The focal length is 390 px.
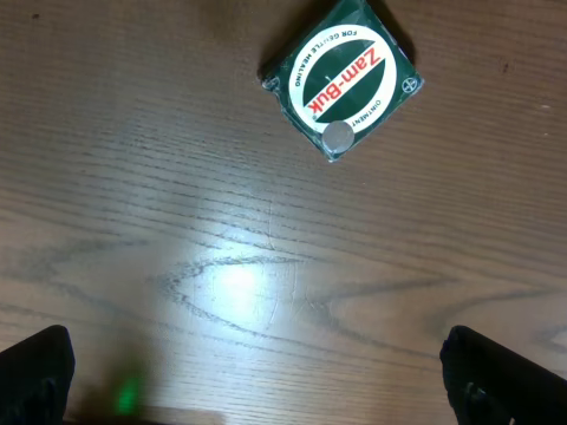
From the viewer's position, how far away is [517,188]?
0.266 metres

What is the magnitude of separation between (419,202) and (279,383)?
0.188 meters

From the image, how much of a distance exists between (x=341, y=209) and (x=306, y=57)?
105 millimetres

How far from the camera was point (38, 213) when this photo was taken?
238 millimetres

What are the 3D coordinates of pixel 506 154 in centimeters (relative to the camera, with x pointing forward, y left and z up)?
(25.4, -14.1, 3.7)

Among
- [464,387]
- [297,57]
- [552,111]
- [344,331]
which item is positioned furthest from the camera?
[344,331]

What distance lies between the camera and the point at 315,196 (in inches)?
9.98

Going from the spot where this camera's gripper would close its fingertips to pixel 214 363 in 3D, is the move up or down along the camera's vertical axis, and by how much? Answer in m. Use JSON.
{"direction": "down", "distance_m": 0.088}

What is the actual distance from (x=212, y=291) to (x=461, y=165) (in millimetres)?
189

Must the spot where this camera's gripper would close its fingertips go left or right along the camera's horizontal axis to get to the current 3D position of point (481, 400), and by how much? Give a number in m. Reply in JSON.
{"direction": "right", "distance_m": 0.050}

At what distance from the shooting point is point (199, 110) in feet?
0.728

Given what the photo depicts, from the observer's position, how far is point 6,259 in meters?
0.249

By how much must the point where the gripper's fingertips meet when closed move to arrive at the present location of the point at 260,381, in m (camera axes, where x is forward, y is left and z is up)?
(0.226, 0.012, -0.109)

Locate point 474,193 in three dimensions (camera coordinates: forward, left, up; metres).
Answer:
(0.264, -0.126, 0.013)

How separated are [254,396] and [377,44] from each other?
28.5 centimetres

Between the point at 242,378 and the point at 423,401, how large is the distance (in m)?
0.164

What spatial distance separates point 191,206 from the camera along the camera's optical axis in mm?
247

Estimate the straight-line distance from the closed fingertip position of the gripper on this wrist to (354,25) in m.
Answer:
0.162

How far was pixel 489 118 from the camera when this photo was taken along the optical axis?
9.58 inches

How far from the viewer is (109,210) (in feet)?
0.796

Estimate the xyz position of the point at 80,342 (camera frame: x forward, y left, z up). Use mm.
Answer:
(286, 158, -102)

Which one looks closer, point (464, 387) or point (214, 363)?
point (464, 387)

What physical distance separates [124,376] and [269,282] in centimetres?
14.9

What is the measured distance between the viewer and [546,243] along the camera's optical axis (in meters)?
0.287

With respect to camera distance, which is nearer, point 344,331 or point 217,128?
point 217,128

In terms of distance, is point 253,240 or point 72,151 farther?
point 253,240

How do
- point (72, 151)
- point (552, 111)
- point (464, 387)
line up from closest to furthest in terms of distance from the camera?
point (464, 387) < point (72, 151) < point (552, 111)
